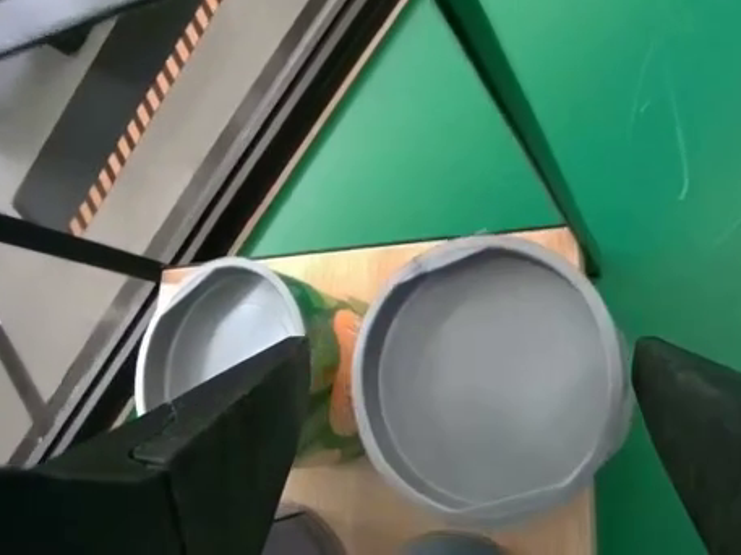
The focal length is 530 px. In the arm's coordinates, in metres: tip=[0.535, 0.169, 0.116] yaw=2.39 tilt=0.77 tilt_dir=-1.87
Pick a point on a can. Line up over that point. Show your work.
Can: at (488, 374)
Spot straight below the gripper: (483, 363)
Offset right in the image ≈ 0.001 m
Offset up in the image ≈ -0.002 m
Image right, in the arm's axes = (cos(yaw), sin(yaw)) = (cos(2.39), sin(2.39)) = (-0.731, 0.683)
Image up, in the arm's axes = (-sin(yaw), cos(yaw)) = (-0.683, -0.731)
Move = offset right × image right + offset up × image up = 0.001 × (-0.731, 0.683) + (-0.002) × (-0.683, -0.731) = (0.001, 0.002) m
Target = tip + move = (0.535, 0.169) + (0.001, 0.002) = (0.536, 0.171) m
Distance to move = √(0.001² + 0.002²) = 0.002 m
Lined up before the move (within 0.02 m)? 0.002 < 0.02, so yes
